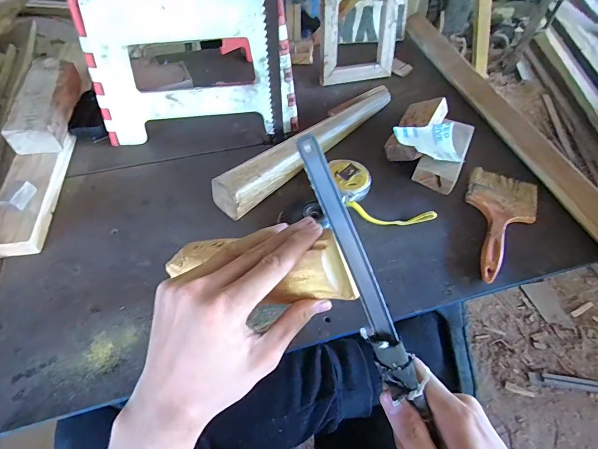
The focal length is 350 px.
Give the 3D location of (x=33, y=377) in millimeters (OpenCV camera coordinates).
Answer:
(-259, 149, 340)

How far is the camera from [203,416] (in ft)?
0.735

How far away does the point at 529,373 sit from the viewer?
1058mm

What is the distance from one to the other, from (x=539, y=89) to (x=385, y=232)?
209.8 centimetres

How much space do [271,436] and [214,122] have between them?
0.483m

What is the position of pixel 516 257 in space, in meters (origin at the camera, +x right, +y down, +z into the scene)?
(0.282, 0.042, 0.453)

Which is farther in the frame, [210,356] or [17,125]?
[17,125]

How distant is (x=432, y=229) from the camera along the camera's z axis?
18.32 inches

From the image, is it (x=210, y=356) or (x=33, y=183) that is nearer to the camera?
(x=210, y=356)

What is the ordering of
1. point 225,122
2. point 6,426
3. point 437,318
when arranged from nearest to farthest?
point 6,426, point 437,318, point 225,122

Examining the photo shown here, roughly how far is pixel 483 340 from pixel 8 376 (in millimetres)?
1215

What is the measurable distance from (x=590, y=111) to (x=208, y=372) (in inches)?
85.66

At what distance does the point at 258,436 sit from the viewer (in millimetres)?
426

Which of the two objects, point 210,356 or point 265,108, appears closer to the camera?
point 210,356

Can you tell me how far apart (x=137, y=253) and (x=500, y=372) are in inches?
44.16

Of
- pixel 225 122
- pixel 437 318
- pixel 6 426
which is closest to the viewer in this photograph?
pixel 6 426

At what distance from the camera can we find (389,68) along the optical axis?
2.209 ft

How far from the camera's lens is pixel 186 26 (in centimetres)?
44.3

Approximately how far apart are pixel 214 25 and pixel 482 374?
1.160 meters

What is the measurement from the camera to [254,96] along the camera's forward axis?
52.2 centimetres

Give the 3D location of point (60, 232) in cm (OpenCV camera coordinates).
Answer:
(-30.1, 1.0, 44.0)

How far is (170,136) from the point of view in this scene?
0.575m

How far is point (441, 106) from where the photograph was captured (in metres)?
0.558
